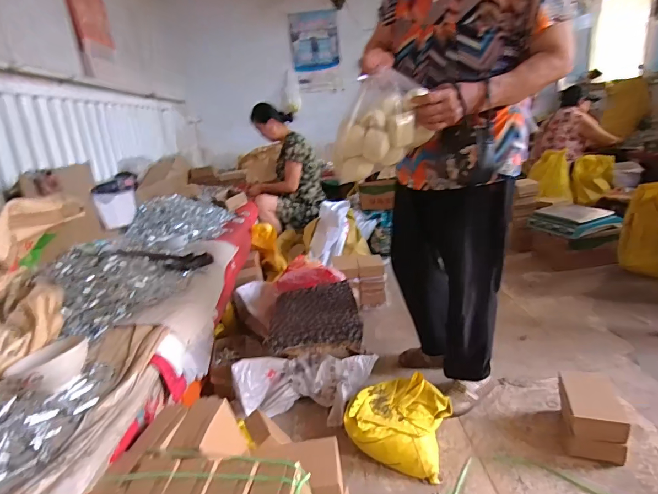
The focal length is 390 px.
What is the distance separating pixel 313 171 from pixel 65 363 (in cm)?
199.6

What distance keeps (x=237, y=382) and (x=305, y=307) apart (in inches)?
13.08

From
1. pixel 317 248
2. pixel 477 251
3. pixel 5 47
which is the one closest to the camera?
pixel 477 251

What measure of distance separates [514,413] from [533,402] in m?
0.112

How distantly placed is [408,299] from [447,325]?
0.544ft

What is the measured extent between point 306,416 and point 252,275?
976 mm

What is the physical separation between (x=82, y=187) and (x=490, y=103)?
1.649 metres

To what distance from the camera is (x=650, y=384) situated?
119.3 cm

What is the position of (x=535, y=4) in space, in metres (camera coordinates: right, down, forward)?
(0.428, -0.502, 0.791)

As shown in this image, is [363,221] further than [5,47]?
Yes

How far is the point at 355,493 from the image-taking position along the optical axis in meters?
0.993

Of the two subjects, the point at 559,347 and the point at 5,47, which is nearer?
the point at 559,347

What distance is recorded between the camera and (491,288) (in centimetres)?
108.8

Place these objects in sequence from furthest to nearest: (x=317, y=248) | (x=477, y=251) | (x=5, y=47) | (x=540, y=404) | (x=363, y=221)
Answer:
1. (x=363, y=221)
2. (x=317, y=248)
3. (x=5, y=47)
4. (x=540, y=404)
5. (x=477, y=251)

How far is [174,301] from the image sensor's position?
3.854 feet

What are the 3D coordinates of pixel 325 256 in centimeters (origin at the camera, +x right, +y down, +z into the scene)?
(-1.9, 5.5, 228.5)

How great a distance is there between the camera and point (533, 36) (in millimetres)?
814

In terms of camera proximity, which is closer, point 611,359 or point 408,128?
point 408,128

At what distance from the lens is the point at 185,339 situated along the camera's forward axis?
1056 millimetres

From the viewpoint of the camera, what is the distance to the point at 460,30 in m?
0.871

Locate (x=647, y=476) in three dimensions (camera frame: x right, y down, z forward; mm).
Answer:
(777, 558, 954)

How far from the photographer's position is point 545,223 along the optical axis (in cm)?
221.3

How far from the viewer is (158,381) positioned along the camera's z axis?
925mm
